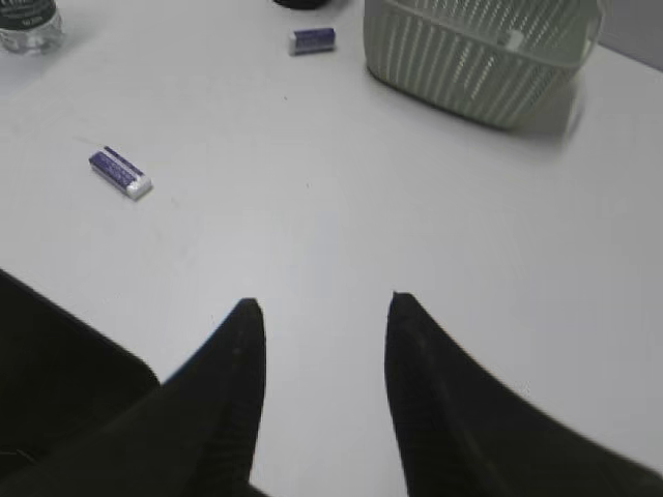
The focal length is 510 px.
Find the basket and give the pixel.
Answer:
(465,57)

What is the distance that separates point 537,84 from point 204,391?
43.9 cm

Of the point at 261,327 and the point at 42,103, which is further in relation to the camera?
the point at 42,103

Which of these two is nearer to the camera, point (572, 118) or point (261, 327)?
point (261, 327)

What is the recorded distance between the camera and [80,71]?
1.549 feet

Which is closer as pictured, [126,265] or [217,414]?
[217,414]

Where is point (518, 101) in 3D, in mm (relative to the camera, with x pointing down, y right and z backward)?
(-115, 168, -463)

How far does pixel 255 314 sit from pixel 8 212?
0.362 m

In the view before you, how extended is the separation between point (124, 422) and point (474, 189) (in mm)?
421

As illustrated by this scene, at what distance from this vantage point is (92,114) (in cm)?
44.7

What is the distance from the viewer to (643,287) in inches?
16.69

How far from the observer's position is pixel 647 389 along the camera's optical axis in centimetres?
37.5

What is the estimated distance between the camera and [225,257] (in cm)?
39.0

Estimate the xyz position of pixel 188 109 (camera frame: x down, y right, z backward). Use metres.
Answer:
(-0.109, -0.132, -0.465)

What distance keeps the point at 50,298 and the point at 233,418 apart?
1.072 ft

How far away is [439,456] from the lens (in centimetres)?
7.8

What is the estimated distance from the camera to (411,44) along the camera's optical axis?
0.456 m

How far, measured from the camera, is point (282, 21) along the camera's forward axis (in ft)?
1.801
